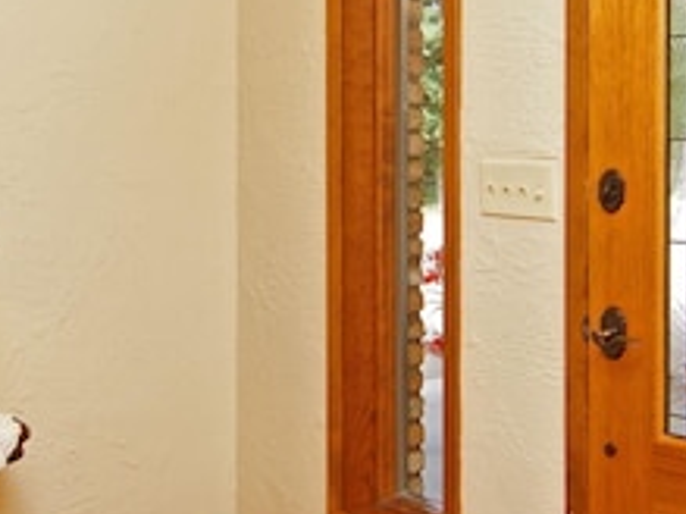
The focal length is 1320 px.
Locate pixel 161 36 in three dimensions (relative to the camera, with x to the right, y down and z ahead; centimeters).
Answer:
(-49, -59, 356)

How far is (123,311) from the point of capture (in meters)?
3.56

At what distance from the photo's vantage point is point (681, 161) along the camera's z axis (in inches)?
96.9

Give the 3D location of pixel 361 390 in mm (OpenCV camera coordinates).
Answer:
(50, 346, 3422)

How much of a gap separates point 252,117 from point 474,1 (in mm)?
982

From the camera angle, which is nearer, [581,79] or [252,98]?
[581,79]

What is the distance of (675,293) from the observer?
2.48 meters

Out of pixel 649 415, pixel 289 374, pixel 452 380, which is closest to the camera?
pixel 649 415

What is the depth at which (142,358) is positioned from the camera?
142 inches

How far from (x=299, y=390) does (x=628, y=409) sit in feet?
3.96

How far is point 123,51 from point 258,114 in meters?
0.40

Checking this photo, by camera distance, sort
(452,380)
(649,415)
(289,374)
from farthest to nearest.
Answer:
(289,374) → (452,380) → (649,415)

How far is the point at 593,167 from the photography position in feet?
8.54

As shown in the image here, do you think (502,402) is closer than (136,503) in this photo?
Yes

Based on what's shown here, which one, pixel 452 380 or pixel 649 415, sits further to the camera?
pixel 452 380

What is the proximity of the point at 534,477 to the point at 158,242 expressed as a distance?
132cm

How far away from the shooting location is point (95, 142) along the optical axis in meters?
3.47

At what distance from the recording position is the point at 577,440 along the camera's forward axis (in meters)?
2.66

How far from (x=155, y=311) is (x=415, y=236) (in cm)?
75

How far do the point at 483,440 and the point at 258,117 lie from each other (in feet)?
3.97

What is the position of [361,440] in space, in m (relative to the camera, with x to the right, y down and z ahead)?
(0.05, 0.48, 3.44)

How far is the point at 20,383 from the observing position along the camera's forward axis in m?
3.39

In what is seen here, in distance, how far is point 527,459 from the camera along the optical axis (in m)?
2.81
